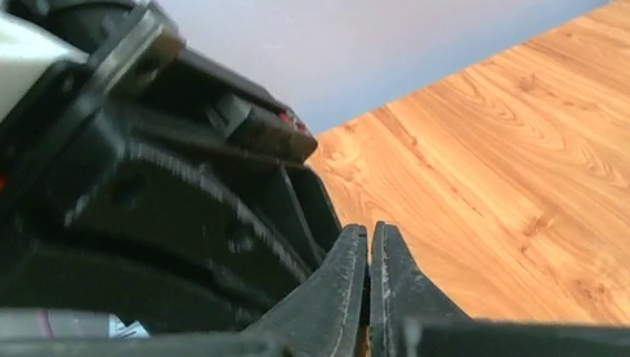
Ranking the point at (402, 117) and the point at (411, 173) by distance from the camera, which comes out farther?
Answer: The point at (402, 117), I'd say.
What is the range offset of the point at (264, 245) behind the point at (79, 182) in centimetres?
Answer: 3 cm, approximately.
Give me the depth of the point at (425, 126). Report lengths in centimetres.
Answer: Around 69 cm.
